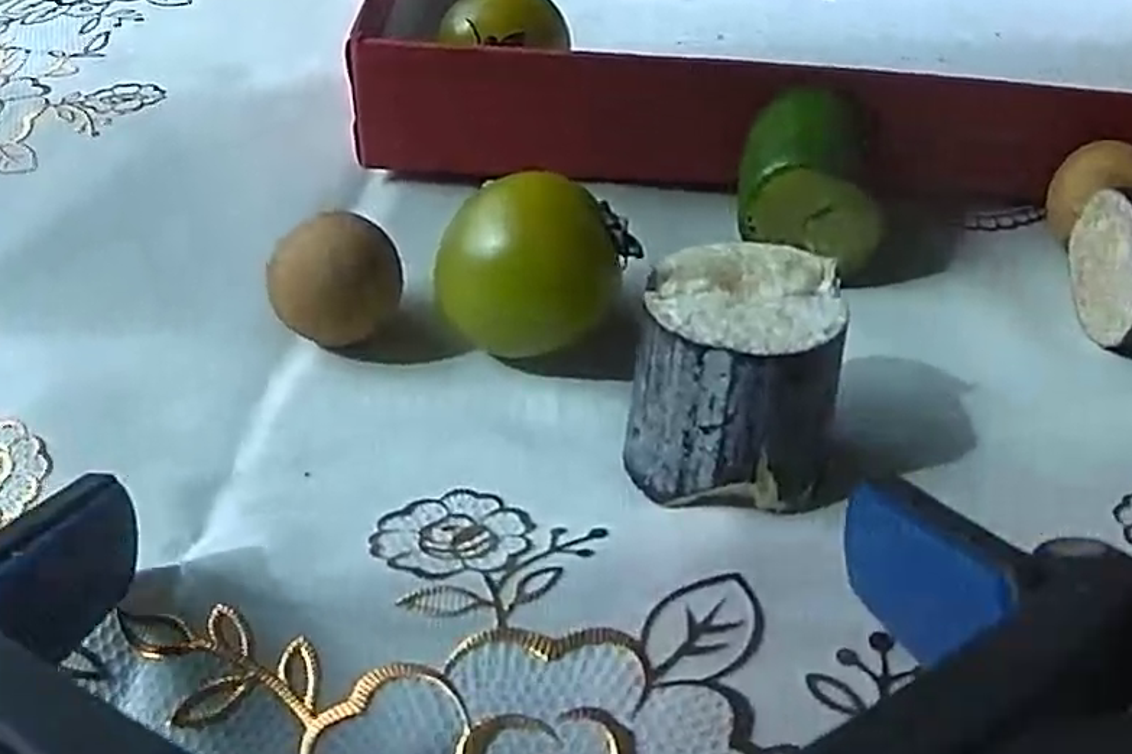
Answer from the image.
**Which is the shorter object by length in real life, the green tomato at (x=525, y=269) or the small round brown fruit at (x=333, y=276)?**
the small round brown fruit

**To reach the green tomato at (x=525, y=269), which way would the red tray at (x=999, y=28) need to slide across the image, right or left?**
left

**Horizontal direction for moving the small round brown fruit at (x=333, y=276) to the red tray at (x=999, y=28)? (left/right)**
right

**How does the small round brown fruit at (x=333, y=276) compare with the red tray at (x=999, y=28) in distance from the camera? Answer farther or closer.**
closer

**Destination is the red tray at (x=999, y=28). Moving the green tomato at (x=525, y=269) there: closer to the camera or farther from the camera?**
farther

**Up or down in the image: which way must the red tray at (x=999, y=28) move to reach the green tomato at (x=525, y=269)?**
down

